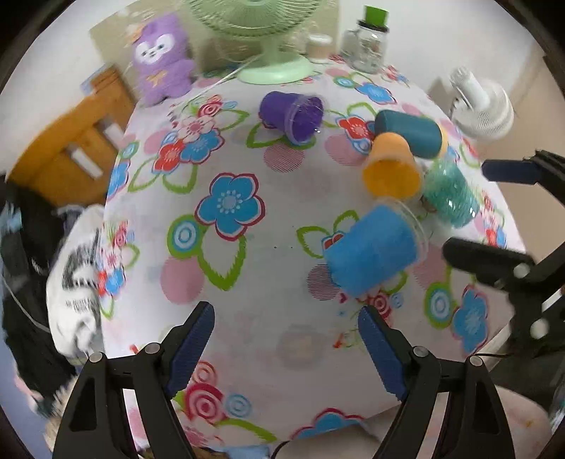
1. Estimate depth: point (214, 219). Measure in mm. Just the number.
247
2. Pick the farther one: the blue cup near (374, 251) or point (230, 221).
point (230, 221)
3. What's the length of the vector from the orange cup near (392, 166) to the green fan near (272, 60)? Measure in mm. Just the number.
369
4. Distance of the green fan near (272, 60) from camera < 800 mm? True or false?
true
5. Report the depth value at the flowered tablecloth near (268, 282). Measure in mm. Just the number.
220
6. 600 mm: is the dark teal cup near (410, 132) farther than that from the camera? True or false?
false
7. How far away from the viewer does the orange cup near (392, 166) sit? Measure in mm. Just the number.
206
